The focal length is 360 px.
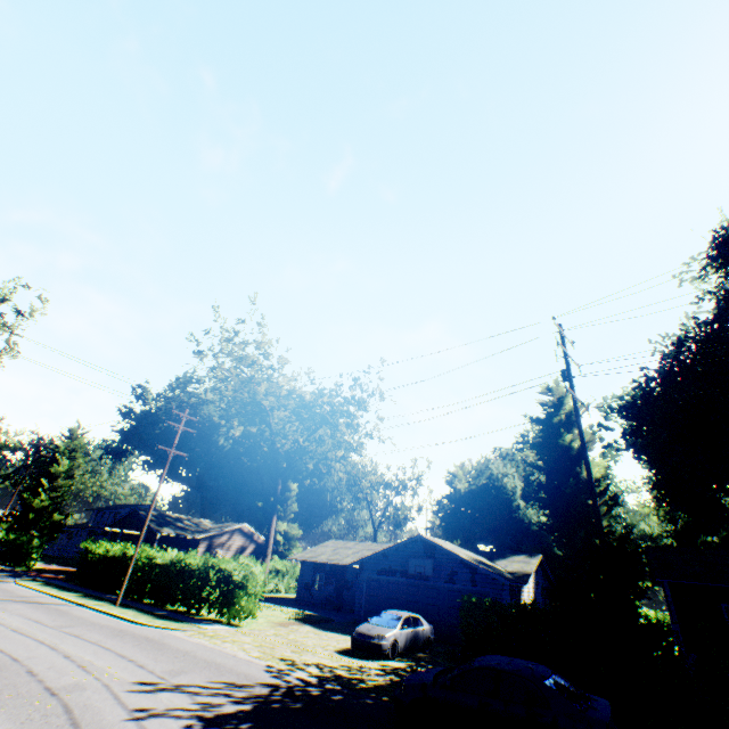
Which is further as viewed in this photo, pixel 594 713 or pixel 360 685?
pixel 360 685

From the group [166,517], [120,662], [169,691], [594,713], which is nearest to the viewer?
[594,713]

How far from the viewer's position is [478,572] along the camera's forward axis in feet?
73.4

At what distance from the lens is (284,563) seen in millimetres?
41281

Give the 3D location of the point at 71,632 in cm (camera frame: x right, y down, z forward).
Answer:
(-1141, 1044, 1418)

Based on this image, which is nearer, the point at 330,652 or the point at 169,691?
the point at 169,691

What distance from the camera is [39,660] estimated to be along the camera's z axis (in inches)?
423

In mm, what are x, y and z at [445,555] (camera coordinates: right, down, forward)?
(5328, 12481, 23844)

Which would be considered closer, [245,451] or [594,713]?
[594,713]

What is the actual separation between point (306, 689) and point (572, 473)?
3622 centimetres

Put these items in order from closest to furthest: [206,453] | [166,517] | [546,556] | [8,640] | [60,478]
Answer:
[8,640] → [546,556] → [166,517] → [60,478] → [206,453]

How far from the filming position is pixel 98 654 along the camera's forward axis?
11.9m

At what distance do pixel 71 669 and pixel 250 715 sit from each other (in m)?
5.87

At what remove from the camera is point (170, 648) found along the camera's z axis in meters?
13.5

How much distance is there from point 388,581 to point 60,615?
59.3 ft

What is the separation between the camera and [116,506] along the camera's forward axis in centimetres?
7244

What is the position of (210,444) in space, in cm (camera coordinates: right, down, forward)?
(-2731, 1421, 6450)

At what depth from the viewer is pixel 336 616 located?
26938 millimetres

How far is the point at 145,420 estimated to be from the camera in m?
78.1

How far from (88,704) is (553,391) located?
44.1 metres

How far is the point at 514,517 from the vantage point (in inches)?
2101

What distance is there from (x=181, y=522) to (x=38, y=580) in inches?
577

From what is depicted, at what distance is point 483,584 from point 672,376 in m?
22.3
